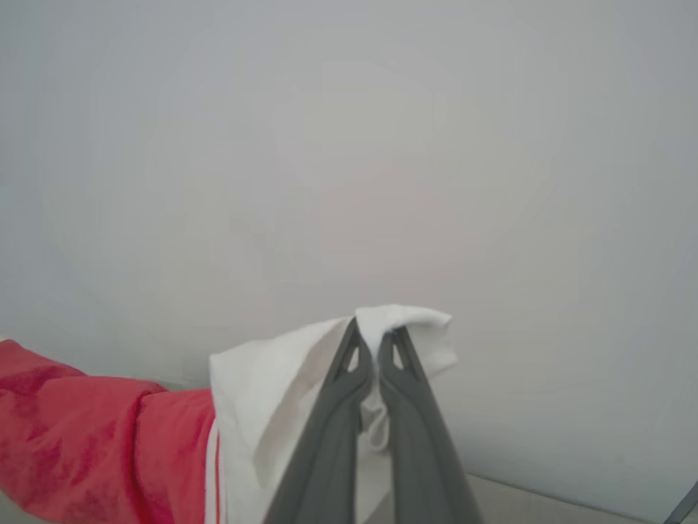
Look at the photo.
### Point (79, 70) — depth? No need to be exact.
about 0.50 m

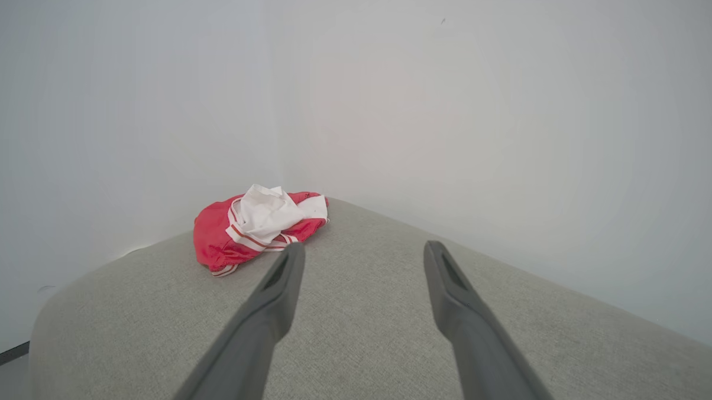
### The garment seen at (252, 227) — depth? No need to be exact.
about 0.41 m

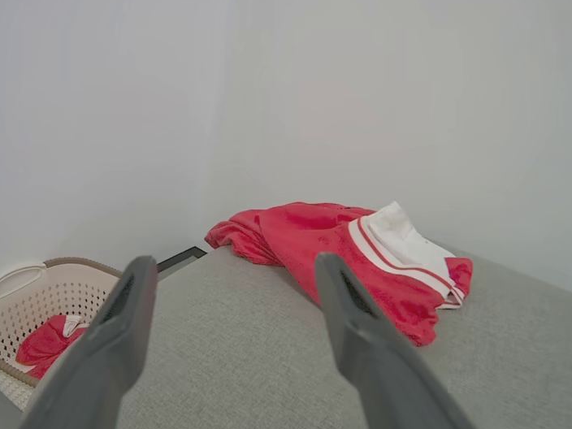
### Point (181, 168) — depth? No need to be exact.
about 0.82 m

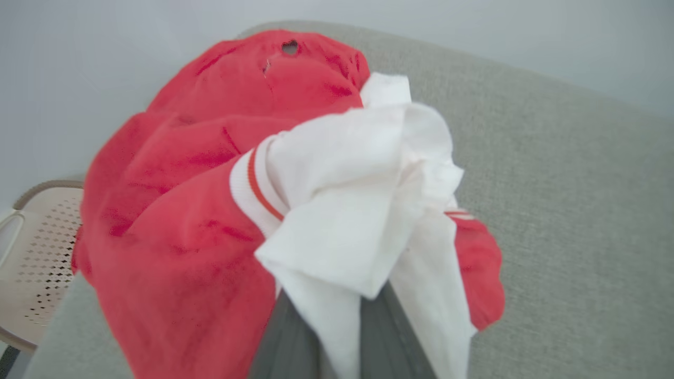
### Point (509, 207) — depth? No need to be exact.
about 0.16 m

